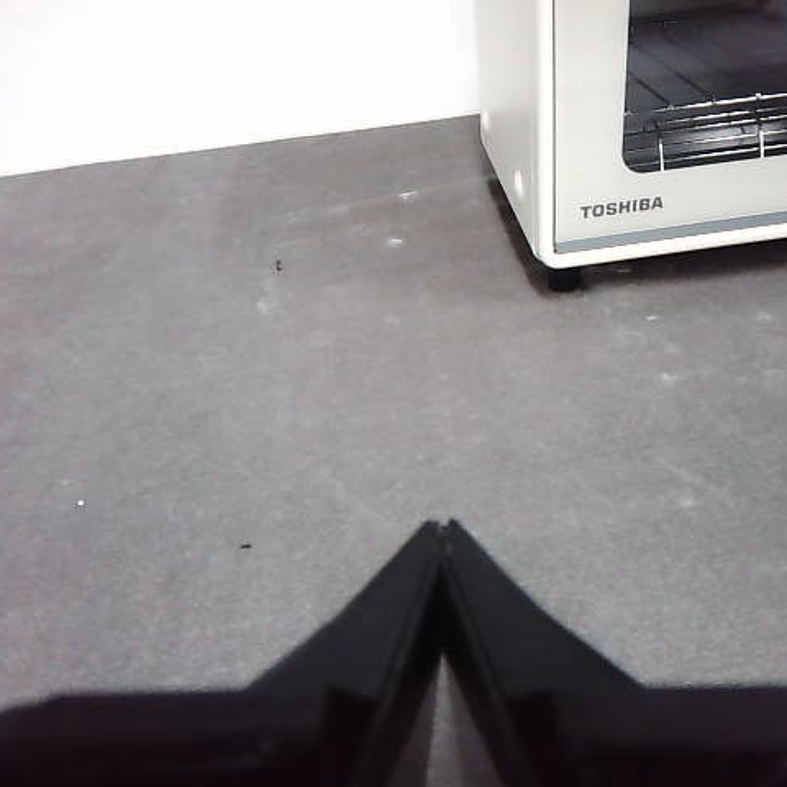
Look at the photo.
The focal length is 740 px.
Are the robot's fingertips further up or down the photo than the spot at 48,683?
up
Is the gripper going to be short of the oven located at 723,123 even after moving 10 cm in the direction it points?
yes
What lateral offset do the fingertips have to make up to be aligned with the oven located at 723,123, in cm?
13.2 cm right
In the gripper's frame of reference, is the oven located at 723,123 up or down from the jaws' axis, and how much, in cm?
6.7 cm up
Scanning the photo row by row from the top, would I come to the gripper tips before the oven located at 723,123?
no
